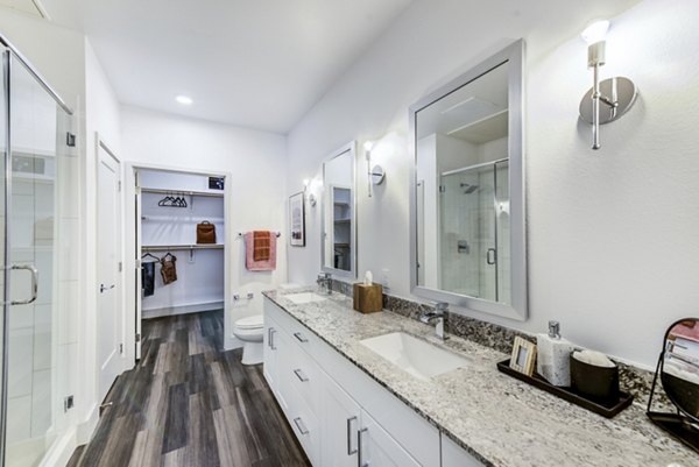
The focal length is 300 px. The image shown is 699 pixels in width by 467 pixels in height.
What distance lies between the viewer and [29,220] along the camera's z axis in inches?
71.2

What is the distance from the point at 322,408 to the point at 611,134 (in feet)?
5.23

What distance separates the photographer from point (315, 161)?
2.97 meters

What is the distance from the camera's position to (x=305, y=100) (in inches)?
114

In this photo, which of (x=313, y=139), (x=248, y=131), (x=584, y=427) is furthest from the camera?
(x=248, y=131)

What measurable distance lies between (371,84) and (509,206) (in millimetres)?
1383

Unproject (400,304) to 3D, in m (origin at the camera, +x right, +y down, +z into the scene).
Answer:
(0.31, 0.43, 1.80)

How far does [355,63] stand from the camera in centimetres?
227

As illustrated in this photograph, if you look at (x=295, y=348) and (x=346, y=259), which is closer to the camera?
(x=295, y=348)

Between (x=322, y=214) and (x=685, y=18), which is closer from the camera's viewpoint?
(x=685, y=18)

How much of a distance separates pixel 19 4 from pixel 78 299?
1825mm

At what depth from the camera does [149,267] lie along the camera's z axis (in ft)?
15.0

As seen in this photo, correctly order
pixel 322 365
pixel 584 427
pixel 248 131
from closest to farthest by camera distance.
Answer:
pixel 584 427
pixel 322 365
pixel 248 131

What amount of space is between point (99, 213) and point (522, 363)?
2833 mm

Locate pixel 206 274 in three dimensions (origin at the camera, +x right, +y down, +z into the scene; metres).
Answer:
(-2.45, 0.70, 5.11)

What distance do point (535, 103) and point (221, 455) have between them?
243cm

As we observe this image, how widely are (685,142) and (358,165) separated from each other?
1696mm

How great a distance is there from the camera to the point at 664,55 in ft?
2.70

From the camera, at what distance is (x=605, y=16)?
3.07 ft

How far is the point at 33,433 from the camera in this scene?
67.7 inches

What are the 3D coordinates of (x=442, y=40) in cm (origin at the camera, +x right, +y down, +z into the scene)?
(47, -98, 152)

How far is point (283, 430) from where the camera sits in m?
2.01

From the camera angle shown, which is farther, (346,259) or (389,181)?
(346,259)
